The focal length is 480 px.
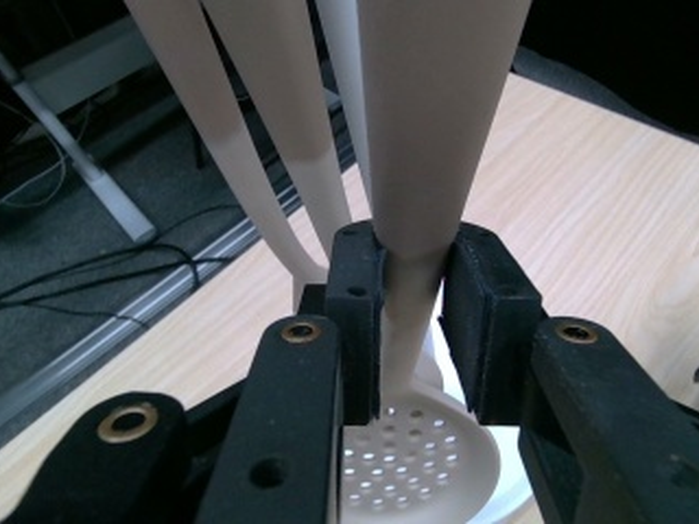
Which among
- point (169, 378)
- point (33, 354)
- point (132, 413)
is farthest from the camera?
point (33, 354)

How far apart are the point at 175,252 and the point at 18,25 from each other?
783 millimetres

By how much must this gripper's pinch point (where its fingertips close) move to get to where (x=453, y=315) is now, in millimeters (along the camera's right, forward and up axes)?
(5, -13, -4)

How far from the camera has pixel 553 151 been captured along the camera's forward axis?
20.49 inches

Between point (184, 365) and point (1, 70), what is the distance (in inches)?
49.69

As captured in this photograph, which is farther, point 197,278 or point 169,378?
point 197,278

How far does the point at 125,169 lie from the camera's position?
164.1cm

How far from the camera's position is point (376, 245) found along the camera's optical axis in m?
0.10

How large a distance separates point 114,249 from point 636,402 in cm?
155.2

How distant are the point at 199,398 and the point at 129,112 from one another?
5.652 ft

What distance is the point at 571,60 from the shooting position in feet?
4.22

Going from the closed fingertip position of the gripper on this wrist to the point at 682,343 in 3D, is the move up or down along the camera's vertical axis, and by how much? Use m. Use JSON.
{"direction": "down", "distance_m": 0.060}

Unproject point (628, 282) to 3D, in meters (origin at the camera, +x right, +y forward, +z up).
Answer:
(0.252, 0.412, -0.019)

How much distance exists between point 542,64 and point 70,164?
1.58 m

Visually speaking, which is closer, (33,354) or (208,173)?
(33,354)

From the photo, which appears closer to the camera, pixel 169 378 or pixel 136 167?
pixel 169 378

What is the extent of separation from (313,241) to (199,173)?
1.18 meters

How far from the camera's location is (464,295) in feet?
0.30

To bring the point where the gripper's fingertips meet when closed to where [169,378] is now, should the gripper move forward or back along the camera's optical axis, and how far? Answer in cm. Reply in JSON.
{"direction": "forward", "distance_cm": 32.3}

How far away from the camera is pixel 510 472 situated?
330 millimetres

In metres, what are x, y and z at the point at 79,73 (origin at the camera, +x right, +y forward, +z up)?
(-0.784, 1.426, 0.552)

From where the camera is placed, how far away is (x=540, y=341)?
73 millimetres

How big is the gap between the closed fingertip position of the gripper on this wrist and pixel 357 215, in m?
0.41

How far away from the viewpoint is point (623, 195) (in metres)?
0.47

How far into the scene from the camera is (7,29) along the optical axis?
4.562 feet

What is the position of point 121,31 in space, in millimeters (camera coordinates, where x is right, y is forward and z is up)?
(-675, 1442, 684)

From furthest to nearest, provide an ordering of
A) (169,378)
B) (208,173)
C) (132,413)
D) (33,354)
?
(208,173)
(33,354)
(169,378)
(132,413)
